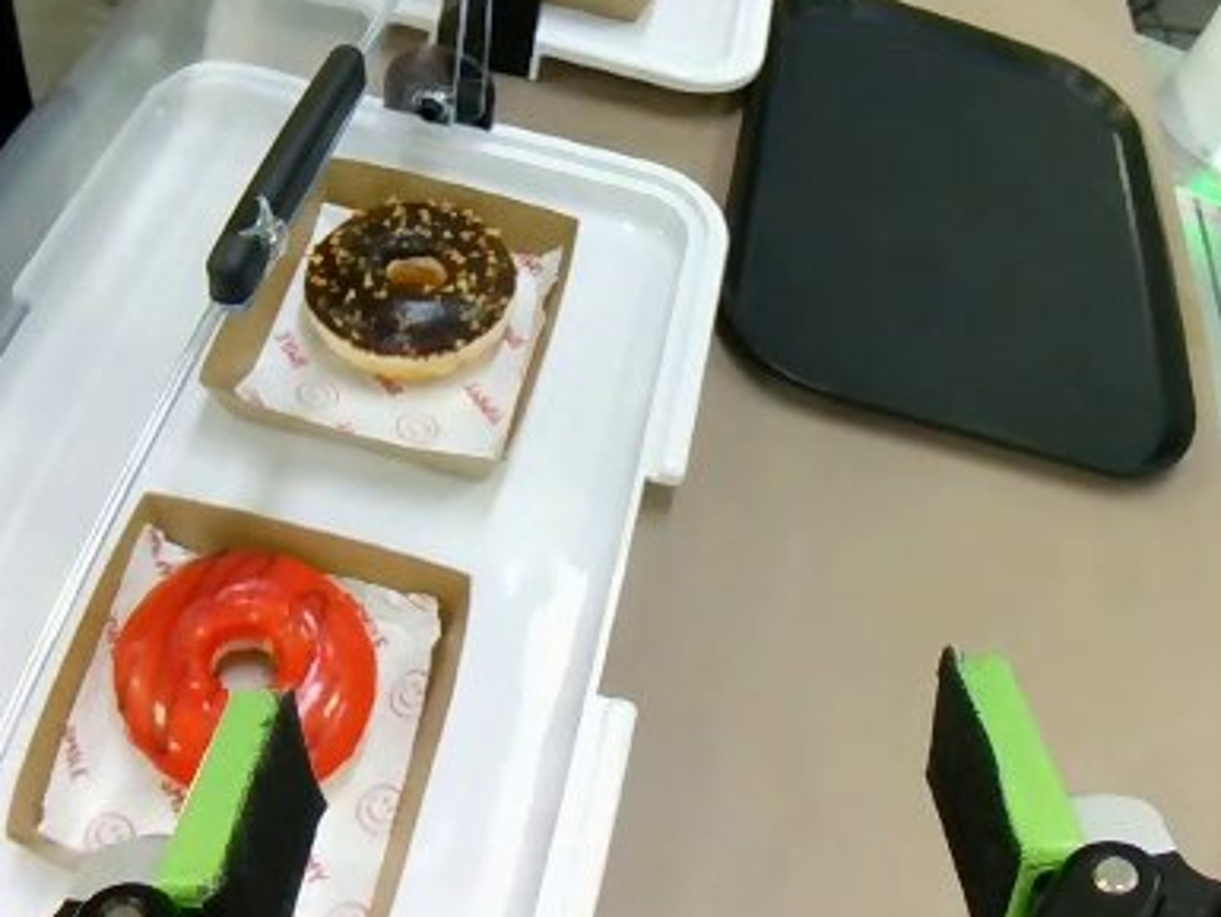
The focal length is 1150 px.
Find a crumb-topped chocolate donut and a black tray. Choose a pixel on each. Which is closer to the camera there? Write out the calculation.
Crumb-topped chocolate donut: pixel (410, 280), depth ≈ 50.4 cm
Black tray: pixel (953, 264), depth ≈ 59.5 cm
Depths: 50.4 < 59.5
Answer: crumb-topped chocolate donut
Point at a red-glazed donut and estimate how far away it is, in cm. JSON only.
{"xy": [226, 604], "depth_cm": 38.7}
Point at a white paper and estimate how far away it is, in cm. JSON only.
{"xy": [106, 794], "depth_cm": 36.5}
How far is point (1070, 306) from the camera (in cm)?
59.0
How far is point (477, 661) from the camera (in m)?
0.428
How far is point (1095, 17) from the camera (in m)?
0.785
